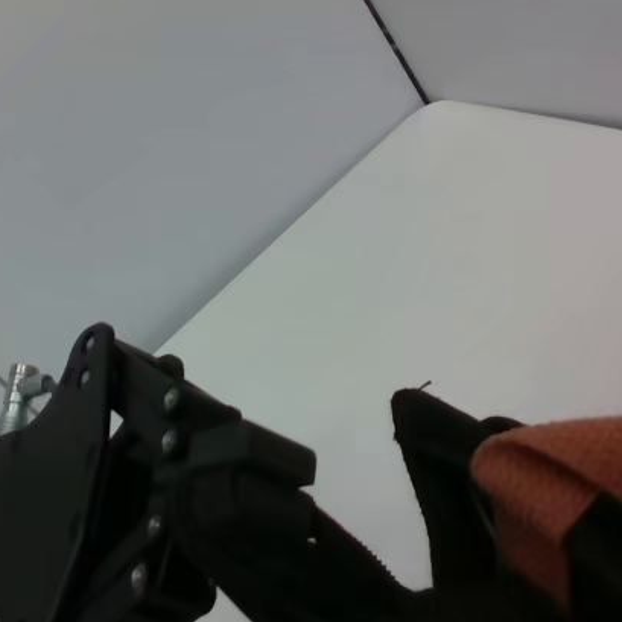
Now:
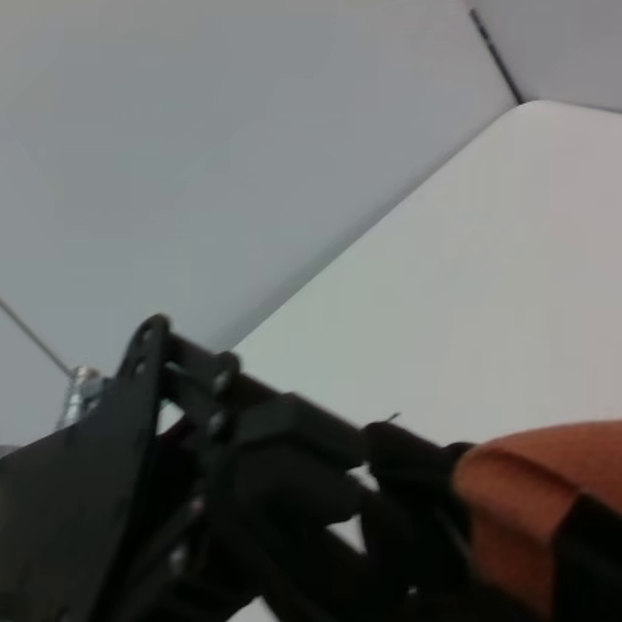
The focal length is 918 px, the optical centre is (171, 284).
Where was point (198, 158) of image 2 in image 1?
[118, 162]
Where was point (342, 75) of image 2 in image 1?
[257, 79]
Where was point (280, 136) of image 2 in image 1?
[198, 138]
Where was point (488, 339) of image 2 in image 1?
[397, 330]
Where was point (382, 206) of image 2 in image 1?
[300, 205]
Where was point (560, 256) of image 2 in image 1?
[462, 248]
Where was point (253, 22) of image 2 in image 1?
[167, 27]
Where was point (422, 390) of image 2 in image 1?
[335, 380]
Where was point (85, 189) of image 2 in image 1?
[7, 194]
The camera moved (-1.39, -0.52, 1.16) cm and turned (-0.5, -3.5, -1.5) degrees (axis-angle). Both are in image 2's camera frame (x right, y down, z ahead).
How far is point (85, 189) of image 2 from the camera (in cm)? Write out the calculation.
Same point in image 1: (7, 194)
Lens distortion: small
Without the rotation = (7, 194) rotated by (0.5, 3.5, 1.5) degrees = (67, 183)
Shift in x = 67 − 85 = -18 px
Pixels from centre = 67 − 171 = -104 px
Depth = (focal length × move right − pixels from centre × move ahead) / shift = (918 × (-1.39) − (-104) × 1.16) / (-18) = (-1276.02 − (-120.64)) / (-18) = -1155.38 / (-18) = 64.2 cm
